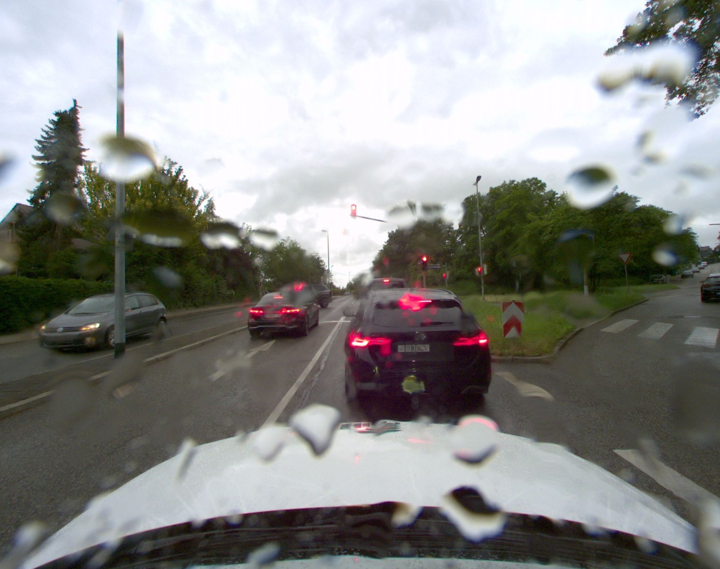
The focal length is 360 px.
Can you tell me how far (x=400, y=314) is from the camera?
4315 mm

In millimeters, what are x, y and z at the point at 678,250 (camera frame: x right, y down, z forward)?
(49121, -5264, 55463)

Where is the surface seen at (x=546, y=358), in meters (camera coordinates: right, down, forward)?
(3.64, 1.43, 7.07)

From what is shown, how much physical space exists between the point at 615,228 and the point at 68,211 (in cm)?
3369

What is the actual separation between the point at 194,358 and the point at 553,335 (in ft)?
27.5

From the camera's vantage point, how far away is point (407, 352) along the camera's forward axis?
13.9 feet

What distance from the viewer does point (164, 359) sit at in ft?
27.2

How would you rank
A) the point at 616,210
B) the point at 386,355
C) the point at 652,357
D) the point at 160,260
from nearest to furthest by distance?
the point at 386,355
the point at 652,357
the point at 616,210
the point at 160,260

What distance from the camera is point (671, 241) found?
52769 millimetres

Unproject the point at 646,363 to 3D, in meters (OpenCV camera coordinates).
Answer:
(5.12, 1.40, 6.45)

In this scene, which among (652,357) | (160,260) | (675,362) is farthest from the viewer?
(160,260)

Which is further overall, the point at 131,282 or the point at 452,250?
the point at 452,250

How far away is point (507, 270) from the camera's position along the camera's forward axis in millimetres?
47359

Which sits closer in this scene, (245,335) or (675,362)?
(675,362)

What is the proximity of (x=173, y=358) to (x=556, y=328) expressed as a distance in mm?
9345

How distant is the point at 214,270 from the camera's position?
3837 cm

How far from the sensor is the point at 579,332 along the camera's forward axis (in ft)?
34.1

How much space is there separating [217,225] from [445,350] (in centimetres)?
3892

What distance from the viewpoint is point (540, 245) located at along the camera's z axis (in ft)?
65.5

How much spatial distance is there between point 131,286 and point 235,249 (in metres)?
17.8

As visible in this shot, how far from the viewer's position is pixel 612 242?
20251 millimetres

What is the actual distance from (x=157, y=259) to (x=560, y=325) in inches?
1011

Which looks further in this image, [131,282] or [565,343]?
[131,282]
